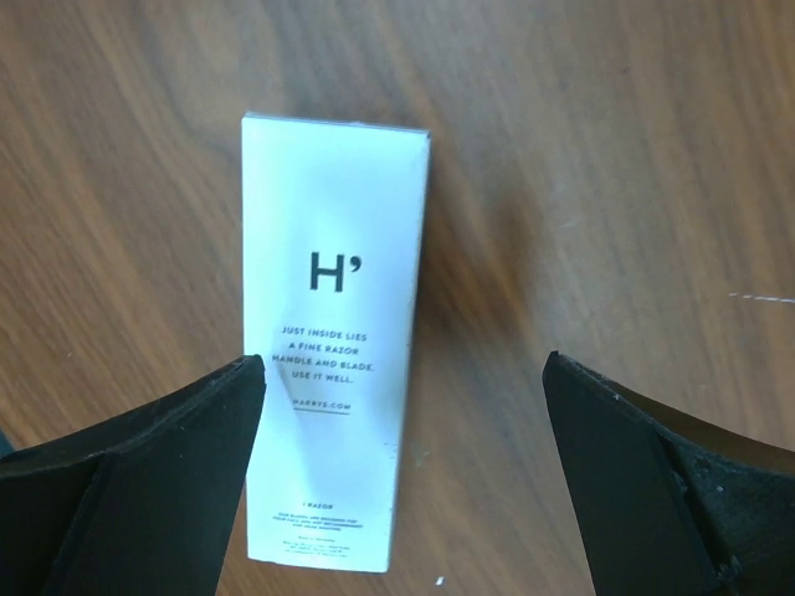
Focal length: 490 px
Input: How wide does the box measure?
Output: Approx. 5.5 centimetres.
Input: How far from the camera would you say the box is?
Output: Approx. 14.7 centimetres.
